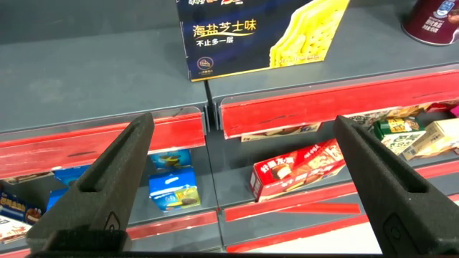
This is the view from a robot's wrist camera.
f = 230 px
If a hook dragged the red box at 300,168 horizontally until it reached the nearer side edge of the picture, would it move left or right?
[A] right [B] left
[A]
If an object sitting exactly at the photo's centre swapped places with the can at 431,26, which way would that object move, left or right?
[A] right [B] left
[A]
